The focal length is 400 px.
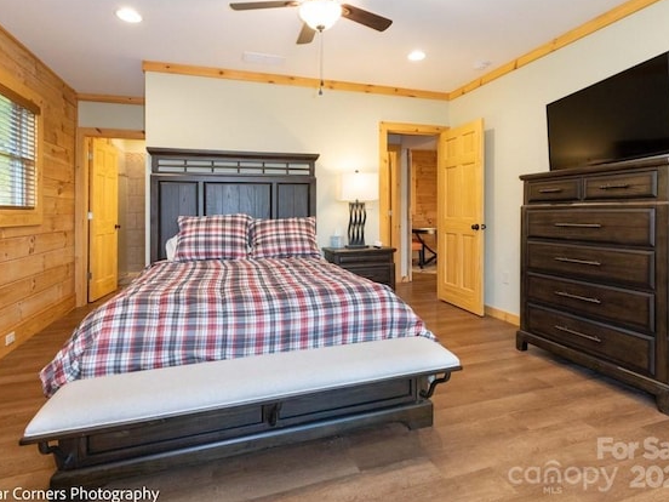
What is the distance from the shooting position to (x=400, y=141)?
6674 millimetres

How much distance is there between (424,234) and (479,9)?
20.3ft

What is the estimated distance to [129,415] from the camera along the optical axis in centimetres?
145

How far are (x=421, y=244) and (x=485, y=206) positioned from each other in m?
4.05

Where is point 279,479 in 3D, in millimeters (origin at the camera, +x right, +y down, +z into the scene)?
(-229, 949, 1684)

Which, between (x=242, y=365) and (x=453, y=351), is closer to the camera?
(x=242, y=365)

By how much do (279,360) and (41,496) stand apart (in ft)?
3.43

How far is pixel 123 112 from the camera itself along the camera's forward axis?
505 centimetres

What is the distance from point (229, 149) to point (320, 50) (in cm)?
134

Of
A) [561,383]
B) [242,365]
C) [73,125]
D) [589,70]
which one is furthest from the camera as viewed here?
[73,125]

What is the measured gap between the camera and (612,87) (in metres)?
2.71

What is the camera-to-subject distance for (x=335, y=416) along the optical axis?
1814 mm

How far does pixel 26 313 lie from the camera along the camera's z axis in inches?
143

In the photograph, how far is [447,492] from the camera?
1.60 metres

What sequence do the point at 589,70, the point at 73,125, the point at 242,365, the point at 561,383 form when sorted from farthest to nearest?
1. the point at 73,125
2. the point at 589,70
3. the point at 561,383
4. the point at 242,365

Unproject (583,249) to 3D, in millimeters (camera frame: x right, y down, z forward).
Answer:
(1623, -12, 2637)

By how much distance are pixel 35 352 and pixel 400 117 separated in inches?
169

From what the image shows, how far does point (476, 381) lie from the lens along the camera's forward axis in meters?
2.67

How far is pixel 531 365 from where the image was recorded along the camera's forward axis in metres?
2.94

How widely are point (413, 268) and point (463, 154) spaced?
3.89 m

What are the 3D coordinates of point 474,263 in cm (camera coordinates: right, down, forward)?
(152, 14, 441)

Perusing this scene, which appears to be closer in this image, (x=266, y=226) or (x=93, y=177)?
(x=266, y=226)
